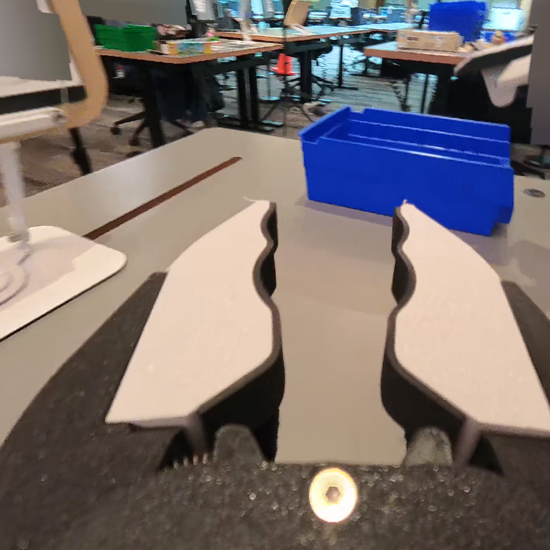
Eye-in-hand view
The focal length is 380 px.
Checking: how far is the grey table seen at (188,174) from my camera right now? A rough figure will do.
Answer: 26 in.
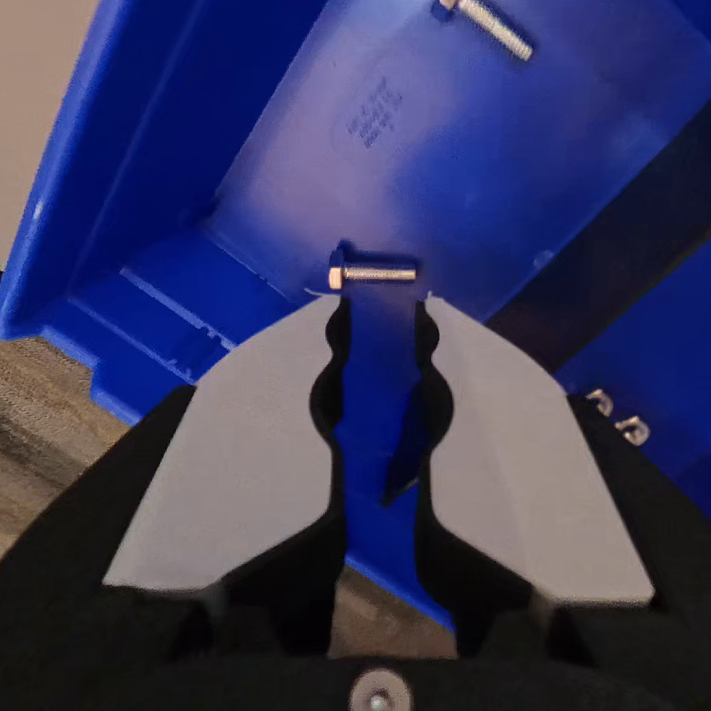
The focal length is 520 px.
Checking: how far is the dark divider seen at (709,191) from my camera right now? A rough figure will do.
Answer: 6 in.
